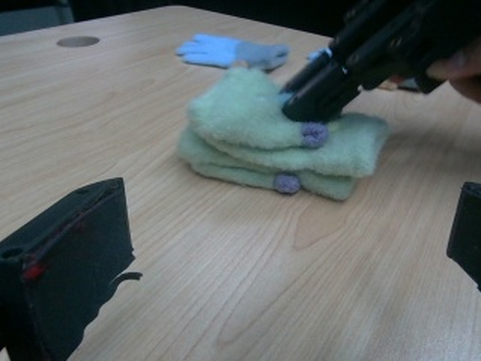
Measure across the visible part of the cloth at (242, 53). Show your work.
Physical size ≈ 12.9 cm
Edges: (180, 46), (286, 59)
Size in the image = sqrt((286 - 180)^2 + (59 - 46)^2) = 107 px
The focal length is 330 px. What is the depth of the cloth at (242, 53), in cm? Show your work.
Depth = focal length * physical size / size in the image = 330 * 12.9 / 107 = 39.8 cm
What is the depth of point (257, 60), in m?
0.342
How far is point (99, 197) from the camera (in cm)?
7.4
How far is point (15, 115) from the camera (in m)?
0.257
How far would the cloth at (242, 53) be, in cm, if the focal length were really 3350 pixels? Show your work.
Depth = focal length * physical size / size in the image = 3350 * 12.9 / 107 = 403.9 cm
